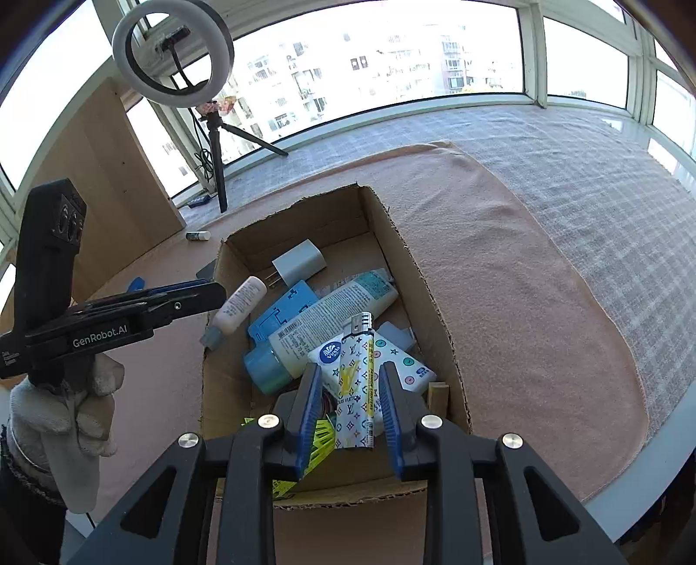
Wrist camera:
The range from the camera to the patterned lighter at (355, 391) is 11.2 centimetres.
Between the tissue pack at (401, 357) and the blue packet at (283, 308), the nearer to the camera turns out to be the tissue pack.
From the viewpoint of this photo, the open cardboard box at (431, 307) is 16.6 centimetres away.
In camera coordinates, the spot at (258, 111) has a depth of 46.9 centimetres.
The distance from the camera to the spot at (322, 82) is 44.6 centimetres.
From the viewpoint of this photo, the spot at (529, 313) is 20.0 centimetres away.
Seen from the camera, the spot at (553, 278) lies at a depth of 20.8 centimetres.
